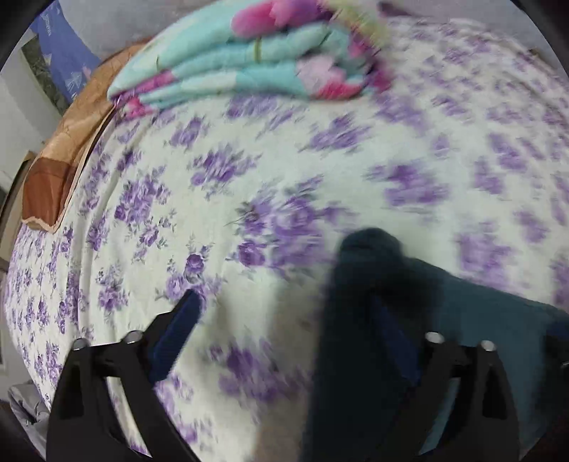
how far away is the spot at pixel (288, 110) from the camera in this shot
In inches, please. Its depth is about 8 inches.
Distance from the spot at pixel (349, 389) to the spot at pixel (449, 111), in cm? I get 30 centimeters.
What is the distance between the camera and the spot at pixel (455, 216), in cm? Its depth is about 13 centimeters.
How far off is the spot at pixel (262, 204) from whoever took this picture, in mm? It's about 158 millimeters away.
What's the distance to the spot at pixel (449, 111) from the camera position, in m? It's roughly 0.18 meters from the lens.
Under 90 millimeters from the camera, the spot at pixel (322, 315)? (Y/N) N
